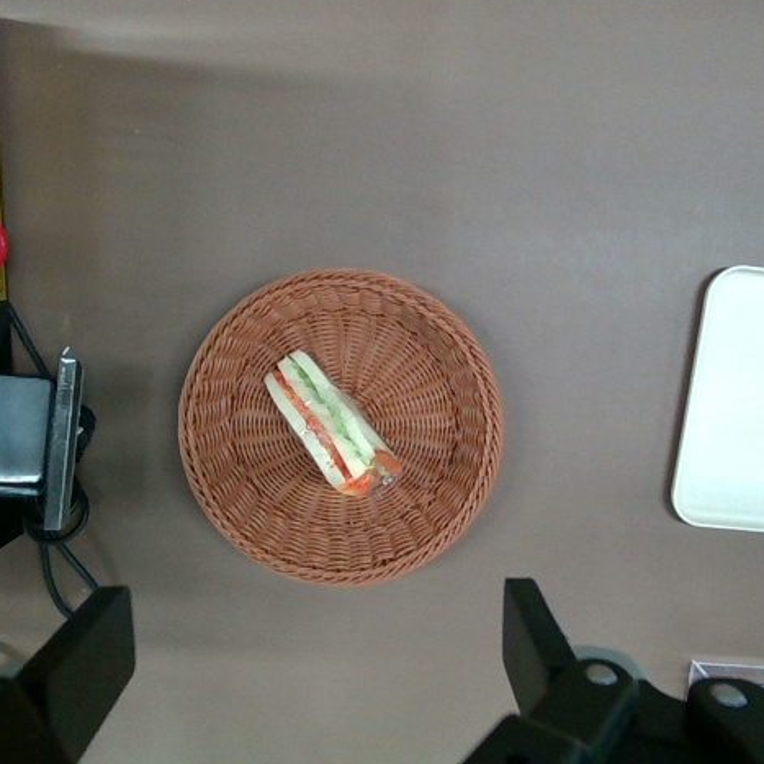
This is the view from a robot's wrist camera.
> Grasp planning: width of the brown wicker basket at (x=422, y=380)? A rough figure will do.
The brown wicker basket at (x=422, y=380) measures 292 mm across.
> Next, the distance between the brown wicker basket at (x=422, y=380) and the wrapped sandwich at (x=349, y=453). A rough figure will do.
Going straight from the brown wicker basket at (x=422, y=380) to the wrapped sandwich at (x=349, y=453) covers 132 mm.
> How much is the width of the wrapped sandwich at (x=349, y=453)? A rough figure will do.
To fit around the wrapped sandwich at (x=349, y=453), the fingers should spread 52 mm.
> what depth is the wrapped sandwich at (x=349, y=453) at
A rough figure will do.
The wrapped sandwich at (x=349, y=453) sits 514 mm from the camera.
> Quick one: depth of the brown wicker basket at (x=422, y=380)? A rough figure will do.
The camera sees the brown wicker basket at (x=422, y=380) at a depth of 614 mm.
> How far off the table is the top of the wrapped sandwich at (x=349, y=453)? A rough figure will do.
Measured up from the table, the highest point of the wrapped sandwich at (x=349, y=453) is at 128 mm.
